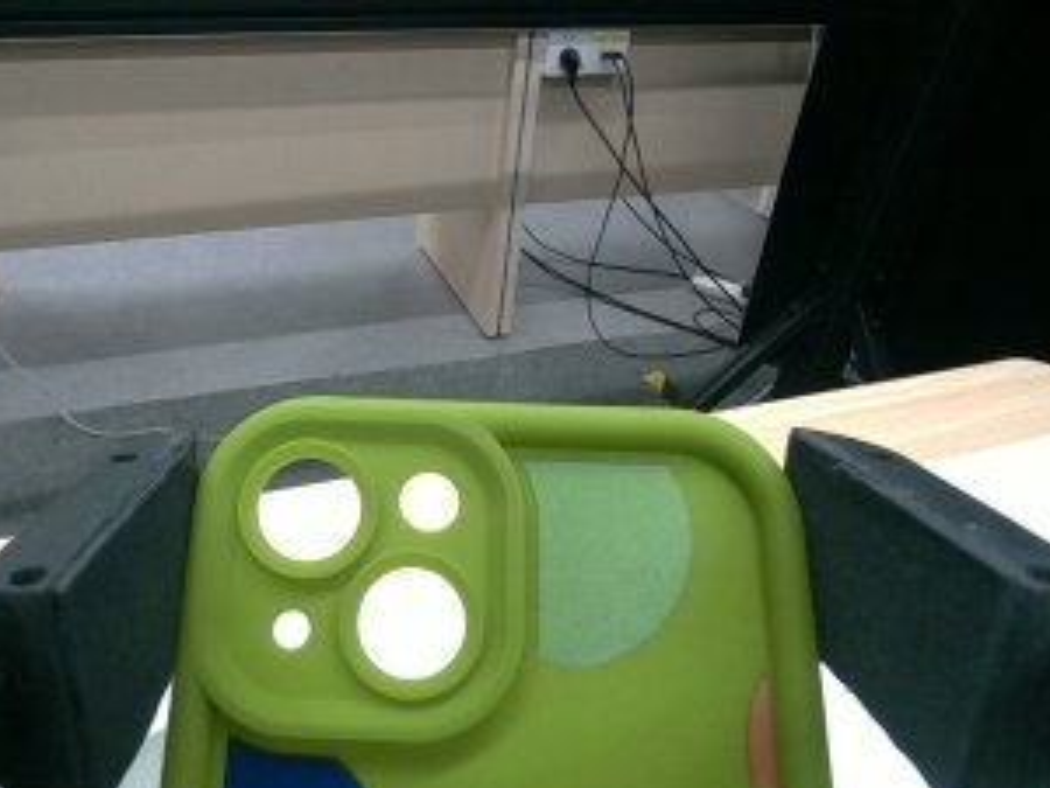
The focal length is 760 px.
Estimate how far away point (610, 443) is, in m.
0.092
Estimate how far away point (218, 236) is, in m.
2.218
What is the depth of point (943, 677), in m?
0.071
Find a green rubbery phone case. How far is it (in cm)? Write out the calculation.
Location: (603, 709)
Opposite edges: (183, 619), (810, 619)
Size in the image = 810 - 183 = 627 px
Real size ≈ 7.2 cm
Depth = focal length · real size / size in the image = 760 · 7.2 / 627 = 8.7 cm
